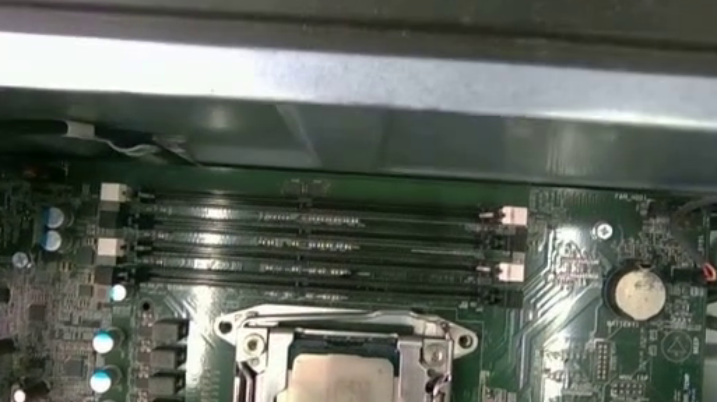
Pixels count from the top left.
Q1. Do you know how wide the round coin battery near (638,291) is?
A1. Around 2.3 cm, I'd say.

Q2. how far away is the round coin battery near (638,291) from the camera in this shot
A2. 21.3 cm from the camera.

